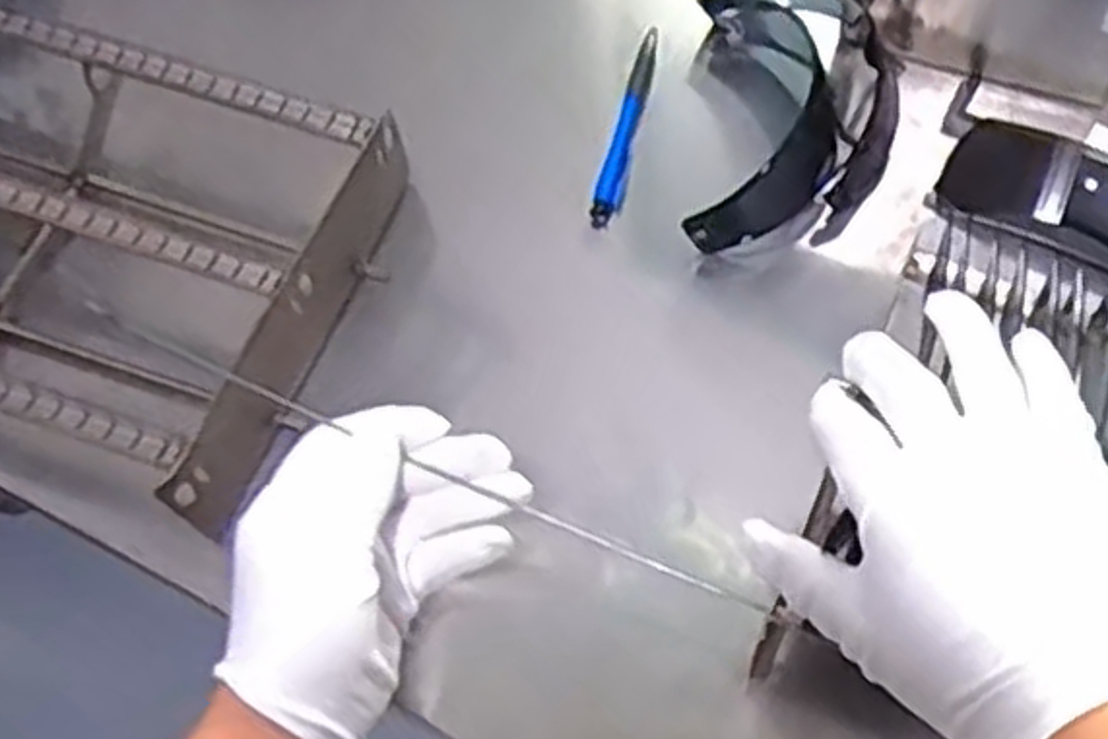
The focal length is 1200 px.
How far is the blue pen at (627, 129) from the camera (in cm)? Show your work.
Edge pixels: (649, 28), (599, 230)
Actual size parallel to the image plane ≈ 11.1 cm
Apparent size = √((649 - 599)² + (230 - 28)²) = 208 px
Depth = focal length · actual size / apparent size = 1200 · 11.1 / 208 = 64.0 cm
